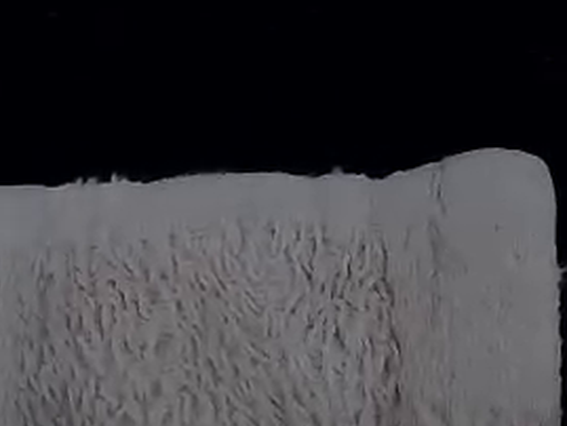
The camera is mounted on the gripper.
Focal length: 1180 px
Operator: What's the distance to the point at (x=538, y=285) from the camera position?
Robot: 12.6 cm
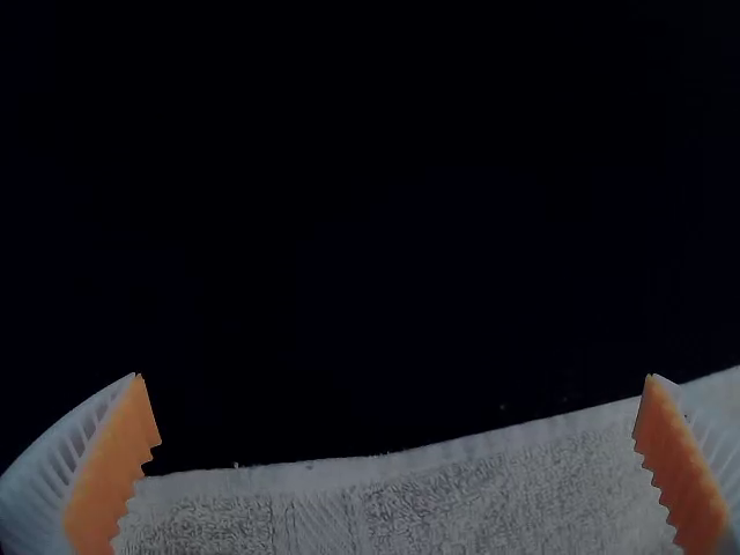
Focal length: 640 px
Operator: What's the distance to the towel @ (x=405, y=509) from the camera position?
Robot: 17.4 cm
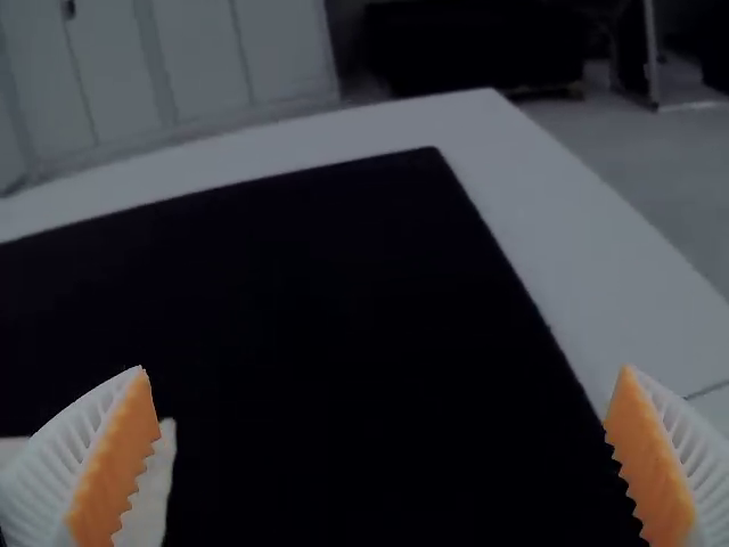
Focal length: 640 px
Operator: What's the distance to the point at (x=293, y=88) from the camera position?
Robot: 340.3 cm
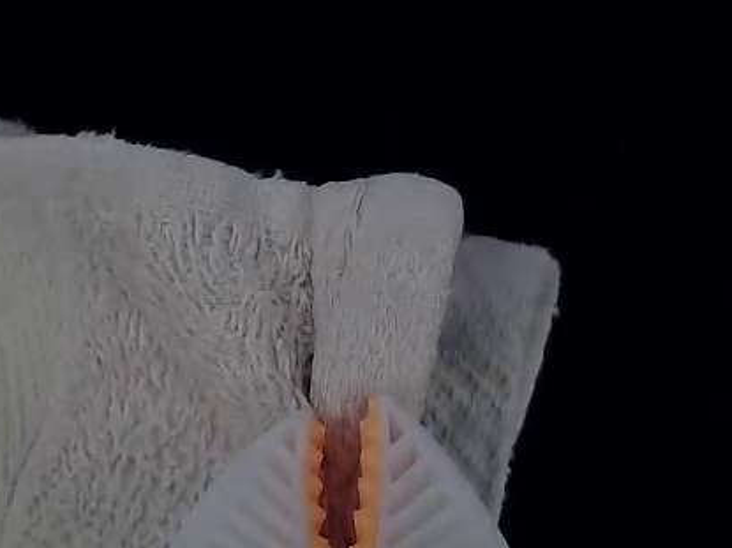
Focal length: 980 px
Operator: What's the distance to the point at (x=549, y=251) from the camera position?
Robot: 18.8 cm
